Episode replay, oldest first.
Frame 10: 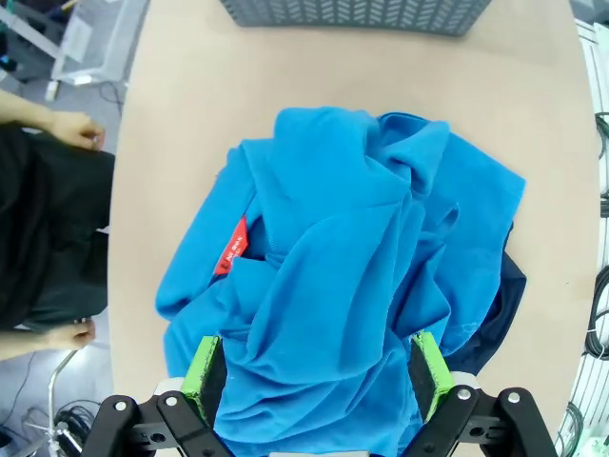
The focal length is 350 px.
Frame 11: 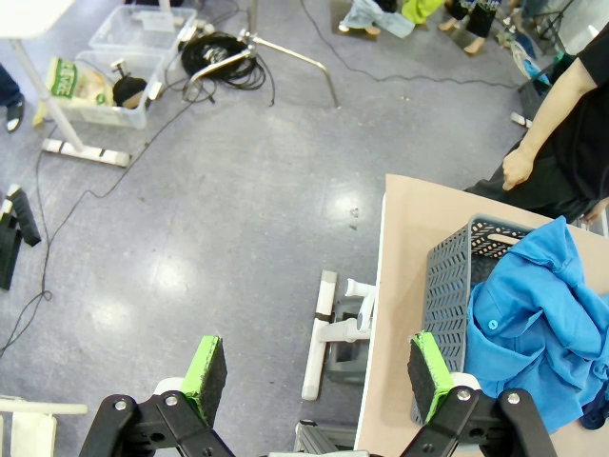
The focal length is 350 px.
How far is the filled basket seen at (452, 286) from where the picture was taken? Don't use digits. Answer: forty-one centimetres
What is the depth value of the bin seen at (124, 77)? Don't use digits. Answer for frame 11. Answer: one hundred forty-two centimetres
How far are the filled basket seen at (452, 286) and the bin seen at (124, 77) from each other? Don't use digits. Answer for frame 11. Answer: one hundred sixty-seven centimetres
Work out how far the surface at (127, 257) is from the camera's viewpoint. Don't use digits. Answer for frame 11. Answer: one hundred twenty-six centimetres
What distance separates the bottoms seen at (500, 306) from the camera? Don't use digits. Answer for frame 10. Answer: thirty-one centimetres
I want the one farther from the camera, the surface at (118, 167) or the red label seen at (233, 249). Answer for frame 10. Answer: the surface at (118, 167)
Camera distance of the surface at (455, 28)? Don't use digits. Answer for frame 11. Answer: two hundred five centimetres
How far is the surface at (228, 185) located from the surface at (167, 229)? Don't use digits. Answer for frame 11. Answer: thirty-two centimetres
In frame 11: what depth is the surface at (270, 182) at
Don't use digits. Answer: one hundred forty-six centimetres
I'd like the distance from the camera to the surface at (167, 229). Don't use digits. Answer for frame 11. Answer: one hundred thirty-two centimetres
